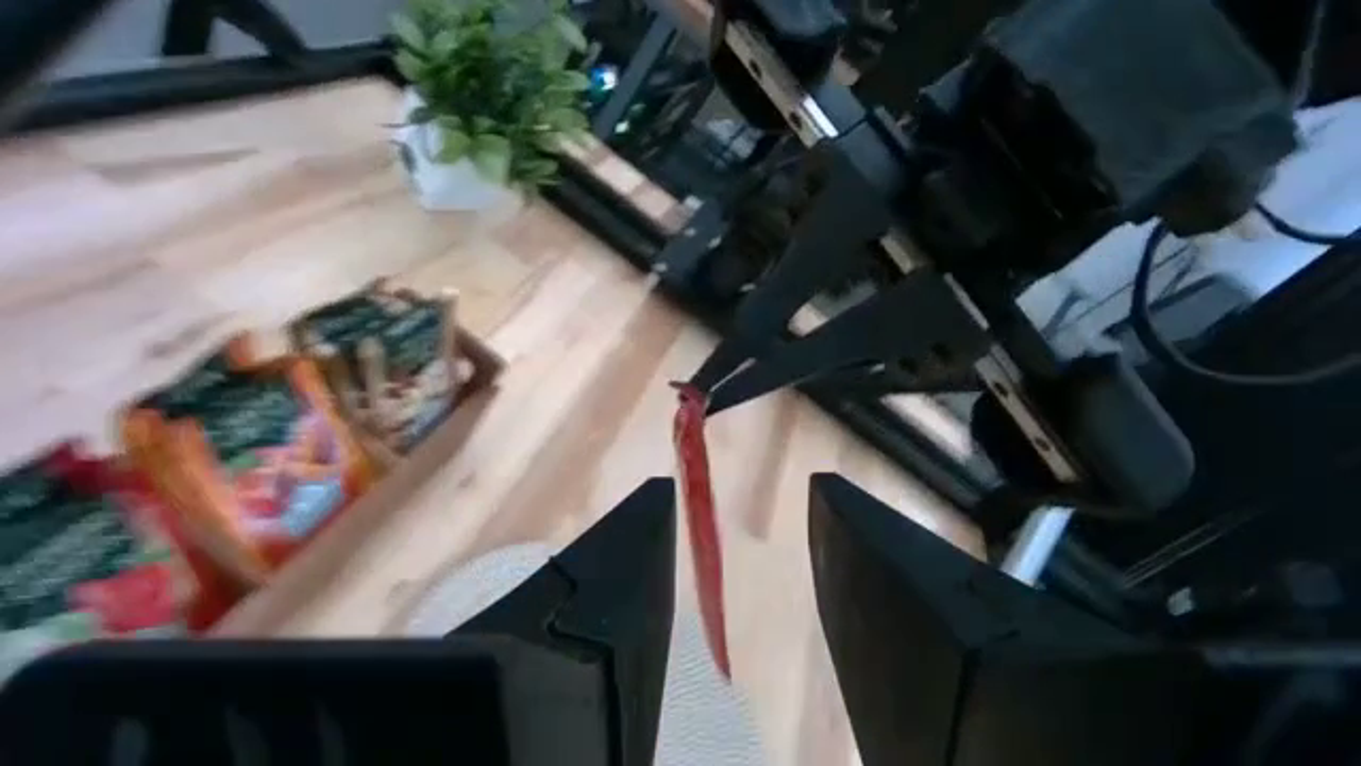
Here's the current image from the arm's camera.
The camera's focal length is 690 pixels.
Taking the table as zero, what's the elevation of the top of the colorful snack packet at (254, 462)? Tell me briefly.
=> The top of the colorful snack packet at (254, 462) is 0.070m above the table.
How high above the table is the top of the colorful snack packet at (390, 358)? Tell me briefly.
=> The top of the colorful snack packet at (390, 358) is 0.089m above the table.
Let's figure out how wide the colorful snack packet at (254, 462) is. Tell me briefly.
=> The span of the colorful snack packet at (254, 462) from edge to edge is 0.070m.
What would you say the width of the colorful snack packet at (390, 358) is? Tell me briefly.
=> To grasp the colorful snack packet at (390, 358), the gripper must open about 0.066m.
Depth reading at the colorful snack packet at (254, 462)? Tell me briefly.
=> The range from the camera to the colorful snack packet at (254, 462) is 0.262m.
